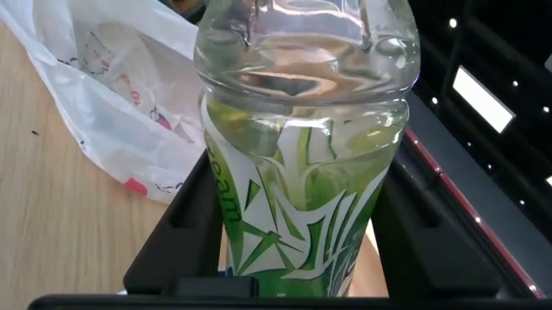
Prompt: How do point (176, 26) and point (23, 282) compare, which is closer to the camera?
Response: point (23, 282)

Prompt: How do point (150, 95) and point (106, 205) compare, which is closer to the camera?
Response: point (106, 205)

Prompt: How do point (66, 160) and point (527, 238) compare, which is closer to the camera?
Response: point (66, 160)

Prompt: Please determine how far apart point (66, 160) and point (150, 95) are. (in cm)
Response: 17.2

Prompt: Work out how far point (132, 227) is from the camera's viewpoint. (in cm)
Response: 20.7

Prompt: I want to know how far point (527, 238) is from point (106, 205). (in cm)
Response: 228.2

